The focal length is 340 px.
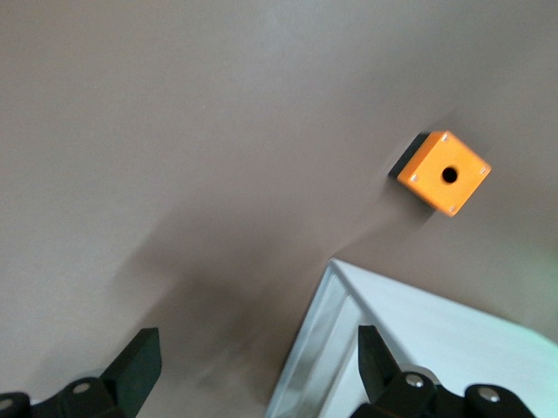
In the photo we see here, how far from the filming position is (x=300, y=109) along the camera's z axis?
16.77 inches

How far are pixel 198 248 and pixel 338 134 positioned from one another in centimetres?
23.9

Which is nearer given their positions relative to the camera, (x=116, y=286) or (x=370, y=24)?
(x=370, y=24)

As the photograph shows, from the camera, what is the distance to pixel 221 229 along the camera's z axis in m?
0.451

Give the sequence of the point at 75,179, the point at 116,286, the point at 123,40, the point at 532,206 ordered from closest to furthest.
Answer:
1. the point at 123,40
2. the point at 75,179
3. the point at 116,286
4. the point at 532,206

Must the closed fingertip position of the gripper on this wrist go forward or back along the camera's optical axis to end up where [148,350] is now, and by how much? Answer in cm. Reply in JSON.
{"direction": "back", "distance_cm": 2.7}

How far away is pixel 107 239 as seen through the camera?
44.0 cm

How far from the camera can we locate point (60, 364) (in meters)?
0.471

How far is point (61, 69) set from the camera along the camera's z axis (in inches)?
15.45

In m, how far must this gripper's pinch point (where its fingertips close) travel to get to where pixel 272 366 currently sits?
0.379

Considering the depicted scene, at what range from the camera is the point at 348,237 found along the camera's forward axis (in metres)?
0.468

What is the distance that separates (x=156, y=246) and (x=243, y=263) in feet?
0.388

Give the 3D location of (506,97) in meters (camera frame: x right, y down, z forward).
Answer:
(0.301, -0.150, 0.445)

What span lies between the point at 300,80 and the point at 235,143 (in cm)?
11.2

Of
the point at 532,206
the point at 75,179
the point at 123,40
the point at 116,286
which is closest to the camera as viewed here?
the point at 123,40

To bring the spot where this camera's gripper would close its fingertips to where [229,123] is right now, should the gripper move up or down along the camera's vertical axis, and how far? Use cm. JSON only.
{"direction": "up", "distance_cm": 16.9}

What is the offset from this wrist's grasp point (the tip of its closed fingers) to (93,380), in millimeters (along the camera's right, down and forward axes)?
(-50, -5, -56)

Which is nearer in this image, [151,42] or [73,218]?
[151,42]

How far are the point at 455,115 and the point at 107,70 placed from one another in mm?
442

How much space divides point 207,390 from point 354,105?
457 mm

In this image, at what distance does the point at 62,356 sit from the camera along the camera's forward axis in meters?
0.469

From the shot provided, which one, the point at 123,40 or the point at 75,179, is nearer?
the point at 123,40

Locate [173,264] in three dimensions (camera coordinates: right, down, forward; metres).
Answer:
(-0.146, 0.073, 0.455)

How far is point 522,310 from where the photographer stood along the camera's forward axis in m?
0.521

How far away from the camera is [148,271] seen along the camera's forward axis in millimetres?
454

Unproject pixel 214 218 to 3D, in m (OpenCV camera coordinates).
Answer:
(-0.089, 0.010, 0.447)

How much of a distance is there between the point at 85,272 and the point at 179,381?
0.685 feet
